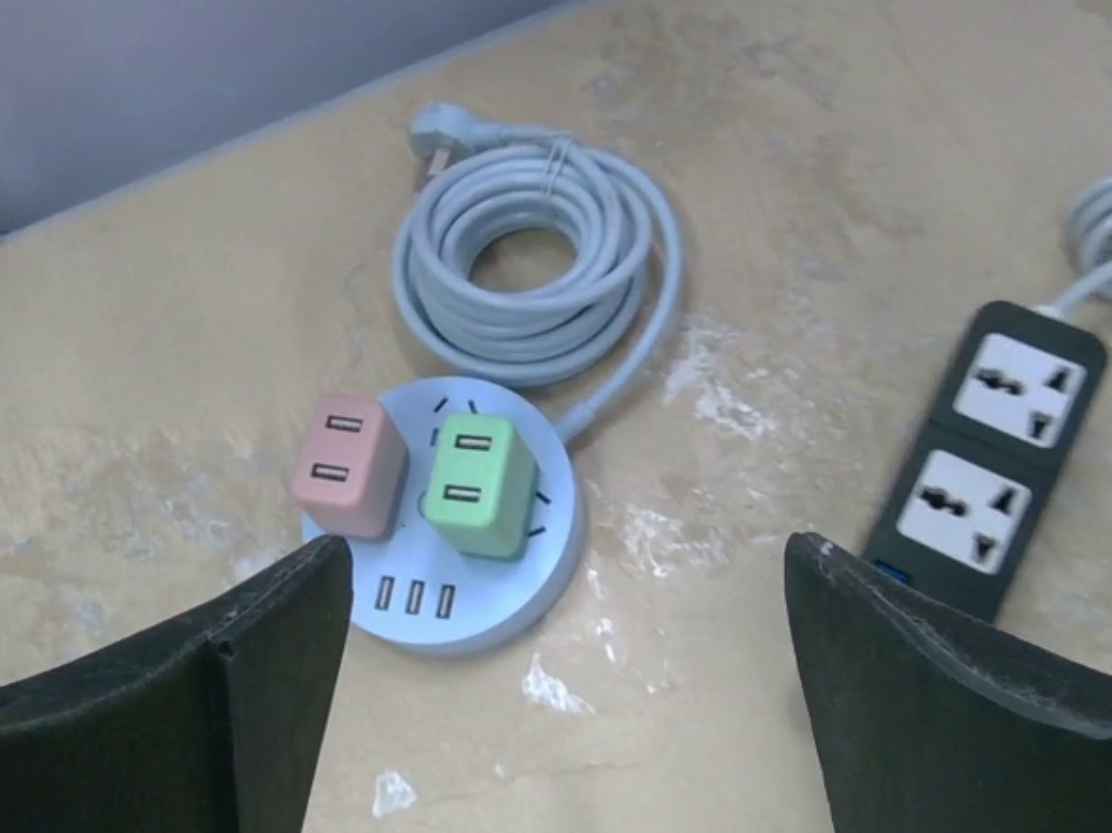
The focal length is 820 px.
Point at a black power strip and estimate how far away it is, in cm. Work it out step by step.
Position in the image: (1011, 403)
Edge pixels: (925, 425), (1054, 485)
Apparent span = sqrt((1054 - 925)^2 + (485 - 425)^2) = 142 px
Real span ≈ 4.7 cm
Distance from the camera = focal length * real span / apparent span = 820 * 4.7 / 142 = 27.1 cm
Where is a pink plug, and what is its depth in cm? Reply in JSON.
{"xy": [347, 480], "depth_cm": 26.9}
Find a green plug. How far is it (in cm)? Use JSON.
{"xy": [486, 469], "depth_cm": 26.7}
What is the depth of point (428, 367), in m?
0.369
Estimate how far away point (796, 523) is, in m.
0.324
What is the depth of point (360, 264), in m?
0.394
